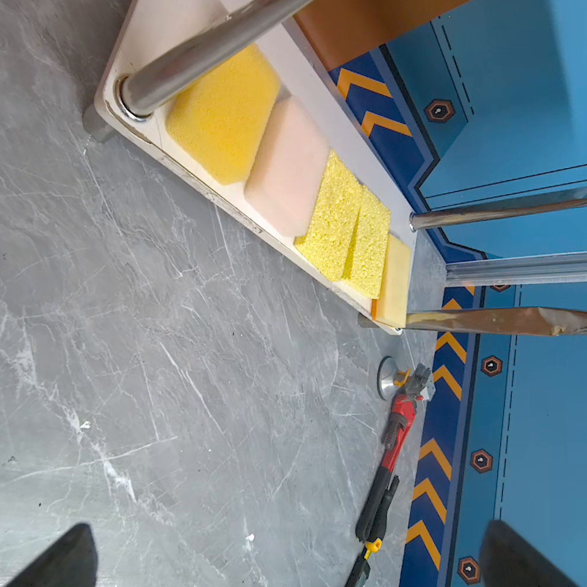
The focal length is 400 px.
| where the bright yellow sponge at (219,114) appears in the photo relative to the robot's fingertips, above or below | above |
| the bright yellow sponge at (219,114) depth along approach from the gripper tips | 29.0 cm |
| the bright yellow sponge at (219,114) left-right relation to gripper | left |
